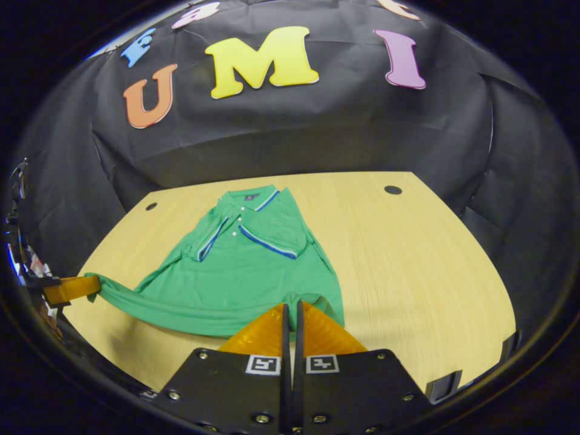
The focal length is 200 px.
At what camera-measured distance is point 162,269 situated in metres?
0.33

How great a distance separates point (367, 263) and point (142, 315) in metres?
0.42

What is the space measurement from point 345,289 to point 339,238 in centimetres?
12.6

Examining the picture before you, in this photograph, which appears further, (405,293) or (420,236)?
(420,236)

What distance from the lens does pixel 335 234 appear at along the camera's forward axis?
0.39m

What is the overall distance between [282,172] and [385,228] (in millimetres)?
412

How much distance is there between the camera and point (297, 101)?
49.2 centimetres

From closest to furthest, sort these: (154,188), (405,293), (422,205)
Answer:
(405,293) → (422,205) → (154,188)

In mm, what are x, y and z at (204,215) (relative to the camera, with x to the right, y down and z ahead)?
(-221, -5, 468)

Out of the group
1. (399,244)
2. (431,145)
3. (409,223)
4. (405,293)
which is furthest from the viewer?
(431,145)

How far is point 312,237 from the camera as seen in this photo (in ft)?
1.21

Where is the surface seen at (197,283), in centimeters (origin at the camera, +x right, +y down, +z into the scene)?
(-17.0, 13.5, 31.0)

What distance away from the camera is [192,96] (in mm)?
483

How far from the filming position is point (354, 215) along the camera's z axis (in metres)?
0.43

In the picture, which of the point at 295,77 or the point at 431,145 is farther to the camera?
the point at 431,145

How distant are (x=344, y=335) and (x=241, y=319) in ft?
0.66

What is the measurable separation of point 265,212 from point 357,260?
250 mm

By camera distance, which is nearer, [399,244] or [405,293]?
[405,293]

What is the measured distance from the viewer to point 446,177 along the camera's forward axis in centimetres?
56.0

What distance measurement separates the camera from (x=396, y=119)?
481mm

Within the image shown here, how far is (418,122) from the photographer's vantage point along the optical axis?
0.47 metres

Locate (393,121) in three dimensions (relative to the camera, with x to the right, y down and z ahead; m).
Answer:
(0.329, -0.353, 0.488)

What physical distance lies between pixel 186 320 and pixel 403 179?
0.71 metres
